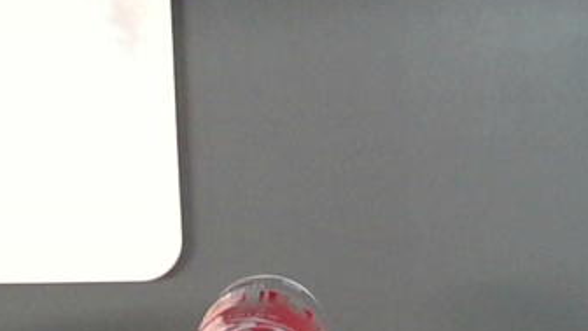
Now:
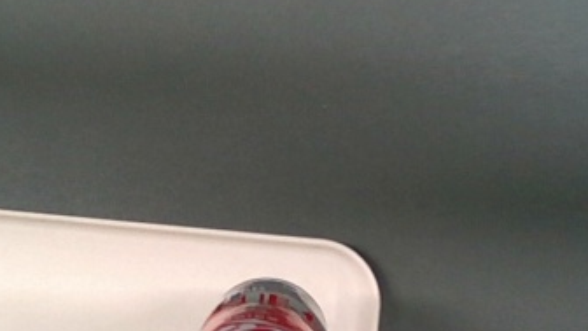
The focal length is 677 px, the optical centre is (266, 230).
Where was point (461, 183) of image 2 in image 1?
out of view
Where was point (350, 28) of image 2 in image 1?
out of view
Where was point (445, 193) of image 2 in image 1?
out of view
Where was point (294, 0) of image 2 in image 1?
out of view
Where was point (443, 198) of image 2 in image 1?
out of view
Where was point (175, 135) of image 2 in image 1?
out of view
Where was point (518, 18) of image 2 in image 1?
out of view
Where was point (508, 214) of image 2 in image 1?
out of view
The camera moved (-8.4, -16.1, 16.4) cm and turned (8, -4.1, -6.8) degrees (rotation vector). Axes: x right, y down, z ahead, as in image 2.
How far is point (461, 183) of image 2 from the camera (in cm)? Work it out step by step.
Same point in image 1: out of view, so can't triangulate
Estimated depth ≈ 37.7 cm
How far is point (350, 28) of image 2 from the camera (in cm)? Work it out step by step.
Same point in image 1: out of view, so can't triangulate
Estimated depth ≈ 38.2 cm
